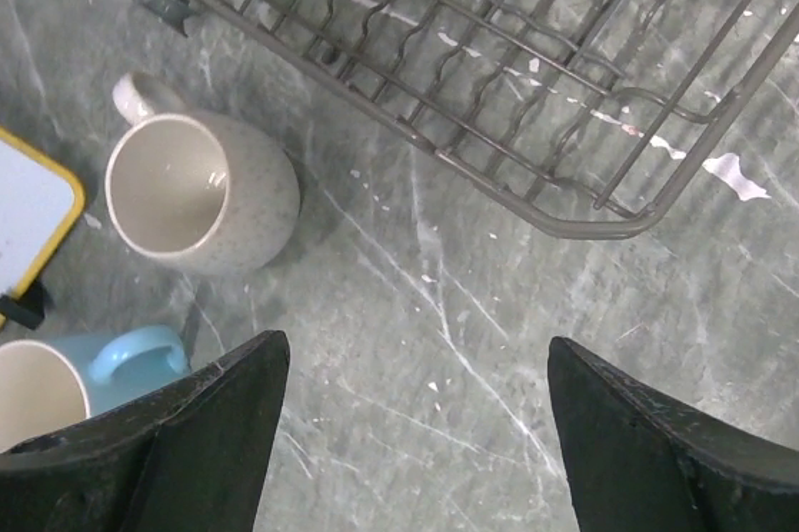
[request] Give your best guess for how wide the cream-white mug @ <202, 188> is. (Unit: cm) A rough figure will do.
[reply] 10 centimeters.
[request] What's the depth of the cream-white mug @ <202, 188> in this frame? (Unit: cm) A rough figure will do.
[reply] 37 centimeters.
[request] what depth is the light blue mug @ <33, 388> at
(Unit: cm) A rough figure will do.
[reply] 33 centimeters.
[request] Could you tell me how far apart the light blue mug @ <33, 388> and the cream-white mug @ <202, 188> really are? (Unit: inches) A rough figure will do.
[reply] 6 inches.
